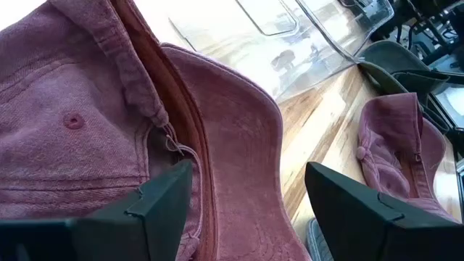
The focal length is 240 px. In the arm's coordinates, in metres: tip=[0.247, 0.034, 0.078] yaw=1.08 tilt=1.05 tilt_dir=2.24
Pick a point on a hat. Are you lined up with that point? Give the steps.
Hat: at (400, 151)
Where the gripper would land, going straight down: (180, 211)
Offset right in the picture ≈ 0.337 m
Offset up in the picture ≈ 0.131 m
Picture right, in the arm's axes = (cos(yaw), sin(yaw)) = (cos(1.08), sin(1.08)) = (0.471, 0.882)
Picture up, in the arm's axes = (-sin(yaw), cos(yaw)) = (-0.882, 0.471)
Move = offset right × picture right + offset up × picture up = 0.337 × (0.471, 0.882) + 0.131 × (-0.882, 0.471) = (0.043, 0.359) m
Target = tip + move = (0.247, 0.034) + (0.043, 0.359) = (0.290, 0.393) m
Distance to move = √(0.043² + 0.359²) = 0.362 m
Lined up (within 0.02 m)? 0.362 ≥ 0.02, so no
